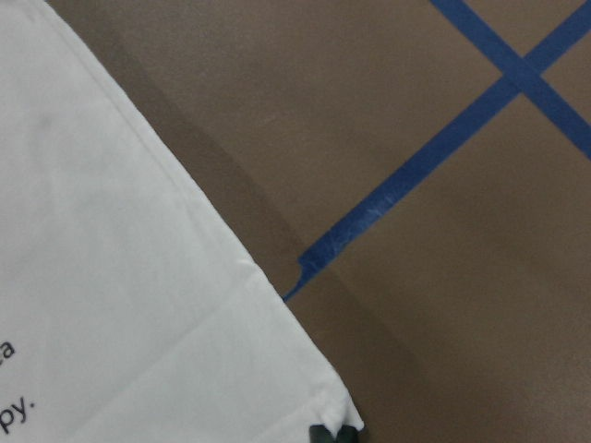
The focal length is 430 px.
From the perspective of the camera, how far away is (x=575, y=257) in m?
0.165

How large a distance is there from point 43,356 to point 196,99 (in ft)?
0.411

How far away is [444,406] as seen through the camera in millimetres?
163

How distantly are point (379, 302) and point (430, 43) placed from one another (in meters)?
0.109

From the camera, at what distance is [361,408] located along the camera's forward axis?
0.544 feet

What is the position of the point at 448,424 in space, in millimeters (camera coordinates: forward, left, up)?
(163, -58, -78)

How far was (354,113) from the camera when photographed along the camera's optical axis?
0.178 metres

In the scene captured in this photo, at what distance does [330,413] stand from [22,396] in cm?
12.7

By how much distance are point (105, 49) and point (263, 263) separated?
119 millimetres

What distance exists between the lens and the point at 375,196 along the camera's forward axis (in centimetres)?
17.4

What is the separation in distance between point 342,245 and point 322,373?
0.050 meters

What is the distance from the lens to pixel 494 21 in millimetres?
177

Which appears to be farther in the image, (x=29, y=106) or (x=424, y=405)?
(x=29, y=106)

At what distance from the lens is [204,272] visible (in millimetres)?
173

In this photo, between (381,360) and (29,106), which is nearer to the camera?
(381,360)

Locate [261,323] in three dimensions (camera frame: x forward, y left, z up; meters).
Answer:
(0.169, 0.014, -0.041)

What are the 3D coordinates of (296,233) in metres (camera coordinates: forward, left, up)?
(0.175, 0.000, -0.006)

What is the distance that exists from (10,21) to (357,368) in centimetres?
21.8

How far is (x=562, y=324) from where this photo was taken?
0.535ft

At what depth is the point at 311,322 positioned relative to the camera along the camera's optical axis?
17.1cm

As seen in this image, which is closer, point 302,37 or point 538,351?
point 538,351
